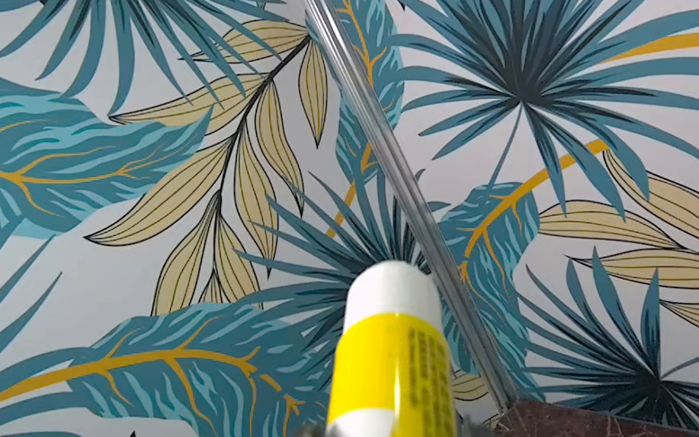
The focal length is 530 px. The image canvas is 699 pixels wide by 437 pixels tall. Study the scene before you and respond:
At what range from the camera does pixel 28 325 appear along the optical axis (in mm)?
687

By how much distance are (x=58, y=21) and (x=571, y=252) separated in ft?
2.496

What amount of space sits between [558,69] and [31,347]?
0.710m

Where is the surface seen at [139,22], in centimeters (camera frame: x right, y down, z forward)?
(-29.9, -26.7, 76.6)

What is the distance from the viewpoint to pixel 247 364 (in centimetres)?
80.8

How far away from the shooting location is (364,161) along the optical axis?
3.059 ft

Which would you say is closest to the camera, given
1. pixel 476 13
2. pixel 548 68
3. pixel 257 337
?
pixel 548 68

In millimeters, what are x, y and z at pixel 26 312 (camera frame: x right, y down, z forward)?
(-381, 98, 686)

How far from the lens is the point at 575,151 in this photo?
2.191 feet

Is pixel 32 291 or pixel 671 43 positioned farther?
pixel 32 291

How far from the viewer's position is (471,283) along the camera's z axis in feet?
3.130

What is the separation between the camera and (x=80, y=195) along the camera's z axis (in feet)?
2.359

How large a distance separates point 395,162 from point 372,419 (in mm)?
856

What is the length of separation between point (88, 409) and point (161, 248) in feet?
0.644

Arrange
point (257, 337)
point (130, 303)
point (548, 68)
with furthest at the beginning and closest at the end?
1. point (257, 337)
2. point (130, 303)
3. point (548, 68)

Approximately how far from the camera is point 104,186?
733 mm

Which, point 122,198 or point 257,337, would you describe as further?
point 257,337

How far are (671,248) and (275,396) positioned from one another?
56.9 cm

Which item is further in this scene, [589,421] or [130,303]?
[589,421]

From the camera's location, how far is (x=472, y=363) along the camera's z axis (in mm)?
999

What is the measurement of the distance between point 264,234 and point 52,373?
0.303 metres

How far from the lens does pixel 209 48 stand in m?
0.813

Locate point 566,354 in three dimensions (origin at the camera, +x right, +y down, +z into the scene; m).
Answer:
(0.345, 0.194, 0.848)
